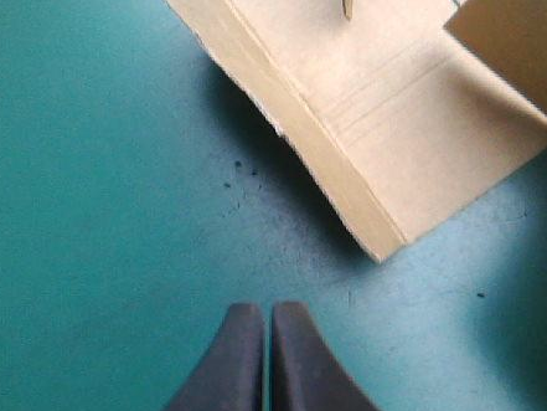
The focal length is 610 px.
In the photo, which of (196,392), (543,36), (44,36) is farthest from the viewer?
(44,36)

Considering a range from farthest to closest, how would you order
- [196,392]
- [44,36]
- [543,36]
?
[44,36] > [543,36] > [196,392]

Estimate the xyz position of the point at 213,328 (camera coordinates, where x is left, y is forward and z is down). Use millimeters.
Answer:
(31, 321, 64)

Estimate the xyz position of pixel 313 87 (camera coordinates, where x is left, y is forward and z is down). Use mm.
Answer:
(-22, 337, -65)

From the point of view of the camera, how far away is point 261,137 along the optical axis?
1.105 ft

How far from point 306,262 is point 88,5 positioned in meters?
0.198

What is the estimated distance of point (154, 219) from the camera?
33.4 cm

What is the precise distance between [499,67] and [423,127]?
48 millimetres

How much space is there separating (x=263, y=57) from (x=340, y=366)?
0.863ft

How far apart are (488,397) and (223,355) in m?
0.248

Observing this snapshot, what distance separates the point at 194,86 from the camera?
345mm

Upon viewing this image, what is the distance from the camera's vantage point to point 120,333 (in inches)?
12.79

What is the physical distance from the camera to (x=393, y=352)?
0.312 metres

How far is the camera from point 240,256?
1.071 feet

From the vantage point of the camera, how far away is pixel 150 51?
1.151ft

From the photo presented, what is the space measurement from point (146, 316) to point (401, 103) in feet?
0.581

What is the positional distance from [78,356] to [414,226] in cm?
18.9

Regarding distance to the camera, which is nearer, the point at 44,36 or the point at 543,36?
the point at 543,36

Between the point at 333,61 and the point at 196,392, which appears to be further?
the point at 333,61

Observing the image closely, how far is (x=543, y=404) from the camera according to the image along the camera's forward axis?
0.990 ft

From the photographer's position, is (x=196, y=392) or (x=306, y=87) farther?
(x=306, y=87)

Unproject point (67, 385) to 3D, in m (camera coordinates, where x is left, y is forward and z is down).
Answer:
(0.107, 0.323, 0.094)

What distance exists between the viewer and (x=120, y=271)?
331 mm
